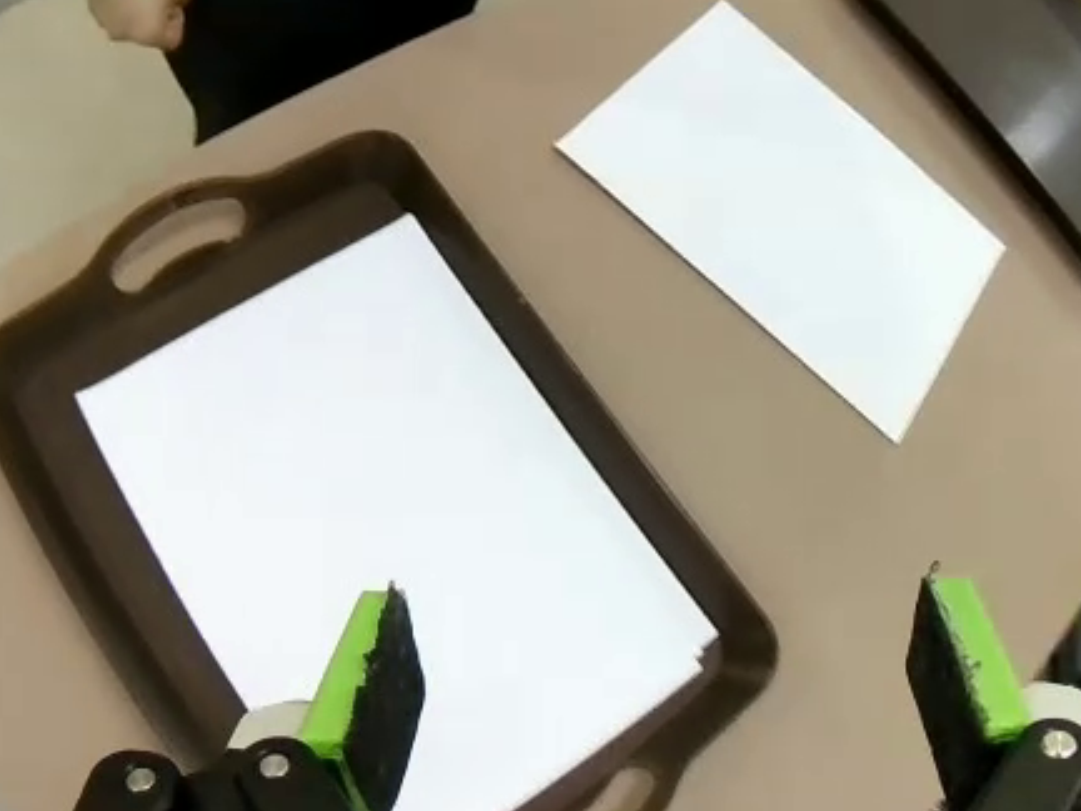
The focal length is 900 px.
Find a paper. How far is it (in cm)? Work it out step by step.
Location: (724, 143)
Edge pixels: (641, 72), (952, 344)
Size in pixels = √((952 - 641)² + (344 - 72)²) = 413 px
True size ≈ 29.7 cm
Depth = focal length × true size / size in pixels = 900 × 29.7 / 413 = 64.7 cm
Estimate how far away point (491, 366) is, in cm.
50.0
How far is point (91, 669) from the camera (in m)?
0.368
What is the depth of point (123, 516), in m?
0.401
